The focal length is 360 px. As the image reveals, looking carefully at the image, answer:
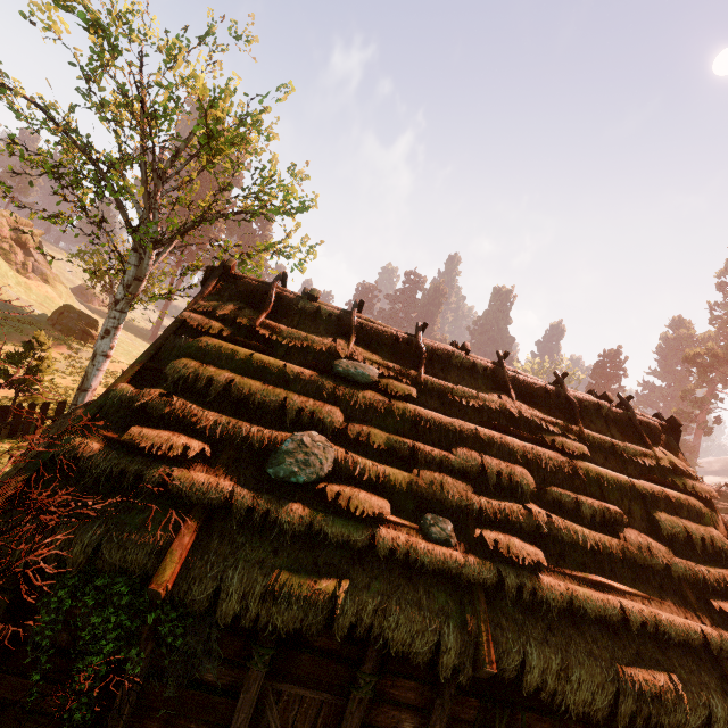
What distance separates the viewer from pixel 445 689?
4.93 meters

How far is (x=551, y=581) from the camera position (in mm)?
5445

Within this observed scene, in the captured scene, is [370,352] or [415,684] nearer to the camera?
[415,684]

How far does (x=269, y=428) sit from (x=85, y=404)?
7281 mm

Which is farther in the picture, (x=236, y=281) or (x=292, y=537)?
(x=236, y=281)

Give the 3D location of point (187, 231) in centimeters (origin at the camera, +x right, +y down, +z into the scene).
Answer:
(-648, -486, 1334)

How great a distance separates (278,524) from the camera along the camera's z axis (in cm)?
491

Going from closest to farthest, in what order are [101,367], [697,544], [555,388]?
[697,544]
[555,388]
[101,367]

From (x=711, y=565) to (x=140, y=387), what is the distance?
10.7 meters

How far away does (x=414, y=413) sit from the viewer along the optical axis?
7180mm

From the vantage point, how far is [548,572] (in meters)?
5.68

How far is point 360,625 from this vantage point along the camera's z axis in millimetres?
4617

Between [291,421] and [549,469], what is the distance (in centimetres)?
517

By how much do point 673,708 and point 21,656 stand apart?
8.33 meters

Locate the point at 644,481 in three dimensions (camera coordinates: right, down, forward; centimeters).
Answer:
(601, 252, 780)

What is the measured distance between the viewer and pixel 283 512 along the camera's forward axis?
498cm

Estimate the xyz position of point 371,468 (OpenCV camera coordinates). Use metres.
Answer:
(0.12, 1.70, 5.95)

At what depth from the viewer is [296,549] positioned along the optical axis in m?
4.86

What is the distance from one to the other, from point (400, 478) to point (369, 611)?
1.95 metres

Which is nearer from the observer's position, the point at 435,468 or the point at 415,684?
the point at 415,684

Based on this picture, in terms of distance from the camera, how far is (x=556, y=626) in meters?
5.18

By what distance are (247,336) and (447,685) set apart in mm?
6591

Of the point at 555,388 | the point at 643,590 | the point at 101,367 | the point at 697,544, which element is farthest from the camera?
the point at 101,367
